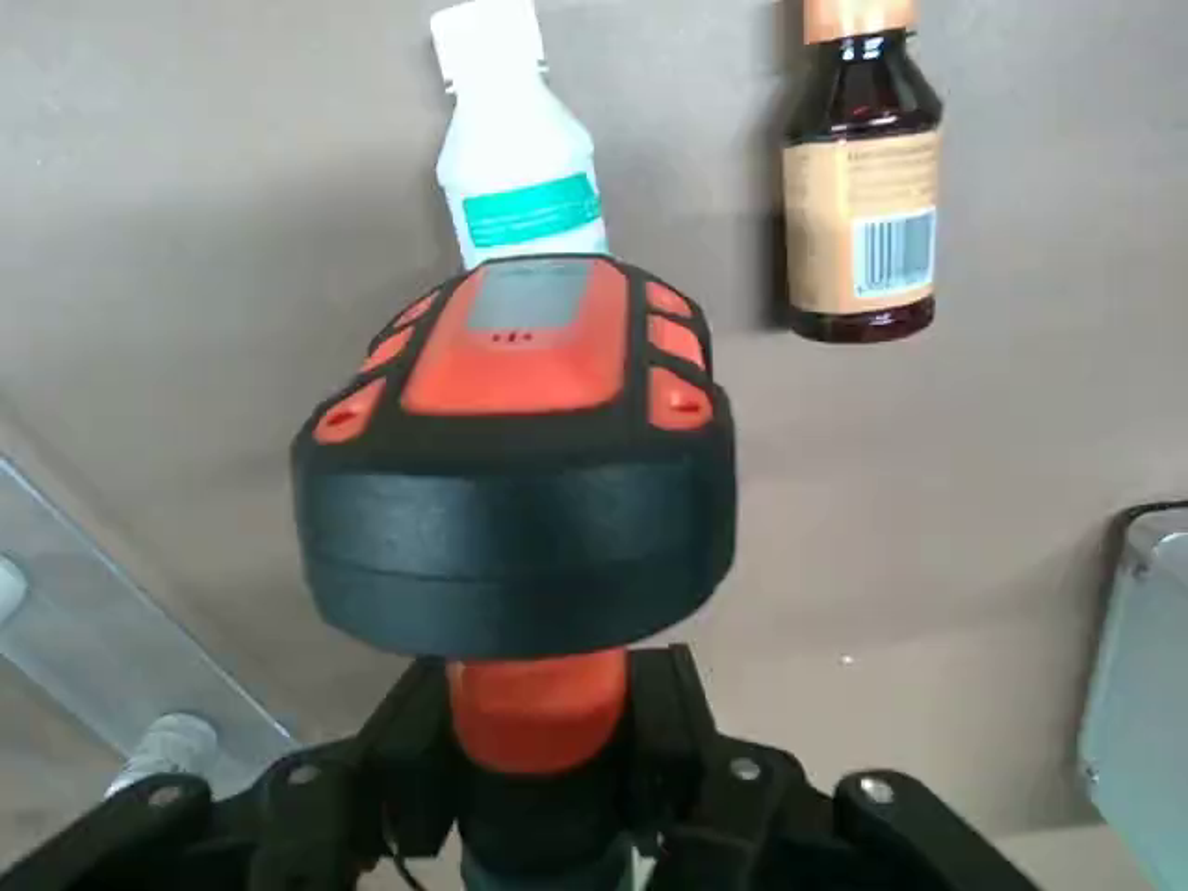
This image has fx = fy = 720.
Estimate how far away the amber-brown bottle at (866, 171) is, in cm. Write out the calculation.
Physical size ≈ 4.4 cm
Opposite edges: (777, 168), (938, 174)
Size in the image = √((938 - 777)² + (174 - 168)²) = 161 px
Distance from the camera = focal length · physical size / size in the image = 720 · 4.4 / 161 = 19.7 cm
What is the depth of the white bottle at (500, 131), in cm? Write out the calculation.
Physical size ≈ 3.7 cm
Opposite edges: (445, 140), (577, 119)
Size in the image = √((577 - 445)² + (140 - 119)²) = 134 px
Distance from the camera = focal length · physical size / size in the image = 720 · 3.7 / 134 = 19.9 cm
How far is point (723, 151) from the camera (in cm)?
22.8
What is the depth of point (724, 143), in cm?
22.7
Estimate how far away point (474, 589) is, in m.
0.078
